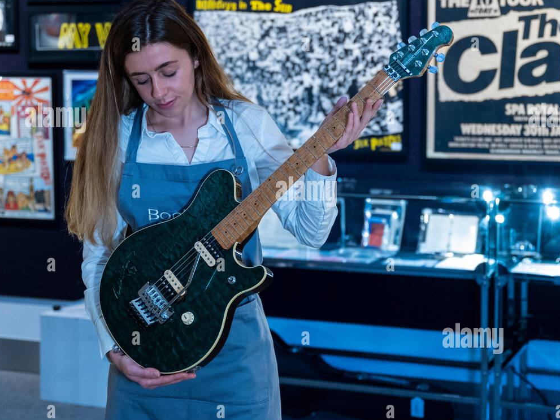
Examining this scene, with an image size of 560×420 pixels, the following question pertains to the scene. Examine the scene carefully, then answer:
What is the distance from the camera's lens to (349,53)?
3.86 metres

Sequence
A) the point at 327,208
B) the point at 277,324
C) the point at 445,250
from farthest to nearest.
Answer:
the point at 277,324 → the point at 445,250 → the point at 327,208

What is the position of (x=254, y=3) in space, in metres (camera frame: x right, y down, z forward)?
(-0.12, -1.01, 4.01)

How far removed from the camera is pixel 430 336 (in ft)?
12.8

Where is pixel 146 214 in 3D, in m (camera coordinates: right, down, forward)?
(-0.29, 0.01, 1.79)

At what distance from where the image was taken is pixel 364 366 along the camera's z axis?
13.2ft

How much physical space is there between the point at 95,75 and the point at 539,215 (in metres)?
2.47

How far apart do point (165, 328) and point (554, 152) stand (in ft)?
7.82

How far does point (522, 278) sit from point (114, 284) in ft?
6.34

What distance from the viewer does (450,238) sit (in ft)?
11.7

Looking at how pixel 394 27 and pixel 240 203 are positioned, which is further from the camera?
pixel 394 27

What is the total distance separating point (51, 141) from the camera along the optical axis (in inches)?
181

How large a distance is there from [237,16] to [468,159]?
1336mm

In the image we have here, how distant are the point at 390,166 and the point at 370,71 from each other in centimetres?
46

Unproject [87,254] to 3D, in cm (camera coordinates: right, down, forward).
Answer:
(-43, 10, 184)

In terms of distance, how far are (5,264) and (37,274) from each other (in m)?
0.22

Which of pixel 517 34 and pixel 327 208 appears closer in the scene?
pixel 327 208

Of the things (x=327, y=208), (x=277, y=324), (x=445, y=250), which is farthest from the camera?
(x=277, y=324)

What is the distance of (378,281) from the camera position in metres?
3.98

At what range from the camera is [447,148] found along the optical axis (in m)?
3.75

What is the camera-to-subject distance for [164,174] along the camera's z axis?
5.81 ft

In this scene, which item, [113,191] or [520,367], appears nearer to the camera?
[113,191]

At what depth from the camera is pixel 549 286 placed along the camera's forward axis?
366 cm
